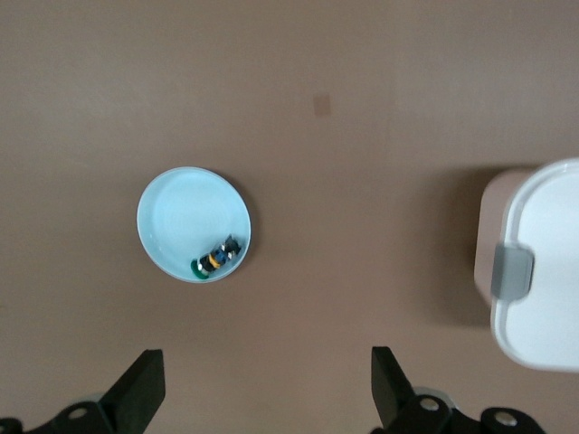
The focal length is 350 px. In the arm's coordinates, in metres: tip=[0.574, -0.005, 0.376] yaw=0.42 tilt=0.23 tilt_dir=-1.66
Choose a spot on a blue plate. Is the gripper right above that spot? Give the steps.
Blue plate: pixel (181, 213)
Going straight down, the gripper lands at: (313, 190)
Gap right in the picture ≈ -0.213 m
Gap up in the picture ≈ -0.038 m
Picture right, in the arm's axes = (cos(yaw), sin(yaw)) = (cos(0.42), sin(0.42)) = (0.913, 0.408)
Picture up, in the arm's axes = (-sin(yaw), cos(yaw)) = (-0.408, 0.913)
Move = gap right × picture right + gap up × picture up = -0.213 × (0.913, 0.408) + (-0.038) × (-0.408, 0.913) = (-0.179, -0.122) m
Target = tip + move = (0.574, -0.005) + (-0.179, -0.122) = (0.395, -0.127) m
Length of the move = √((-0.179)² + (-0.122)²) = 0.217 m
Lined up (within 0.02 m)? 0.217 ≥ 0.02, so no
